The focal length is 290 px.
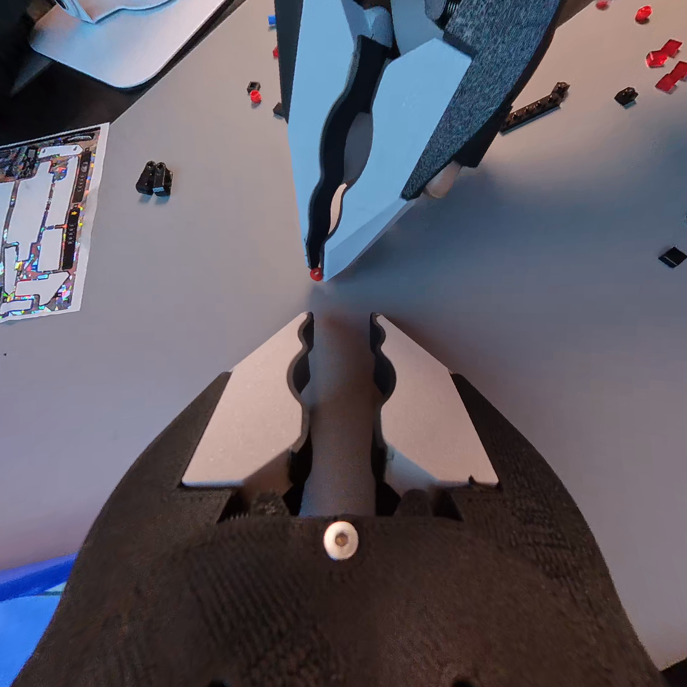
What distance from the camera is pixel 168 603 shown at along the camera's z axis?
0.141 feet

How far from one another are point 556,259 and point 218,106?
259 millimetres

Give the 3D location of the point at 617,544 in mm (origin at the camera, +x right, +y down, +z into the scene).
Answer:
(114, 84, 120)

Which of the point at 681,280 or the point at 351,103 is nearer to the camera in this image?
the point at 351,103

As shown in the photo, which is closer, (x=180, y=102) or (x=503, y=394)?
(x=503, y=394)

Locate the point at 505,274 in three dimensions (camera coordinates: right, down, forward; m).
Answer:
(0.089, -0.038, 0.158)

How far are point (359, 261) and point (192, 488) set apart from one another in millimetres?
141

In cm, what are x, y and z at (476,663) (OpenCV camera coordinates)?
(1.8, 4.2, 3.8)

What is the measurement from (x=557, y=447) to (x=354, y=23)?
184 millimetres

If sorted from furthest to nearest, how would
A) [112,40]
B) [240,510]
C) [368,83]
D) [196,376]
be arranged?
[112,40], [196,376], [368,83], [240,510]

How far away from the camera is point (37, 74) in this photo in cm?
25.9

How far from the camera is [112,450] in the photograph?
15.9 cm

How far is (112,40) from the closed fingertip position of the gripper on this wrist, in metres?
0.336

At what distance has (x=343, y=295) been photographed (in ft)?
0.547

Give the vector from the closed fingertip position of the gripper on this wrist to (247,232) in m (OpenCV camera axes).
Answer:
(-0.062, -0.058, 0.034)

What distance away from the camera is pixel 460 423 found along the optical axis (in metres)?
0.078

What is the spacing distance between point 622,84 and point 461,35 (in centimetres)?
18.8

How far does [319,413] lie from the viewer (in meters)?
0.151

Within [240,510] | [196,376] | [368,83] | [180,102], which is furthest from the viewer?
[180,102]

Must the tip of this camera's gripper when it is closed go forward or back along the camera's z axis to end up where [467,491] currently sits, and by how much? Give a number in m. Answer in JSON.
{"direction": "back", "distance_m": 0.091}

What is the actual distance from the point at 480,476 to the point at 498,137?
208 millimetres

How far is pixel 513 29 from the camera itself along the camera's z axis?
0.074 metres

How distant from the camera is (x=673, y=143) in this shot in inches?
6.47

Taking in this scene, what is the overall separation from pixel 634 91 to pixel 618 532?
241 millimetres

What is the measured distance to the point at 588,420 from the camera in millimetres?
134

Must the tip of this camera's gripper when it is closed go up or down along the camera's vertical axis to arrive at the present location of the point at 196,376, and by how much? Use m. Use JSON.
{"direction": "down", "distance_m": 0.033}

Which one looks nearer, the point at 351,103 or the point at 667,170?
the point at 351,103
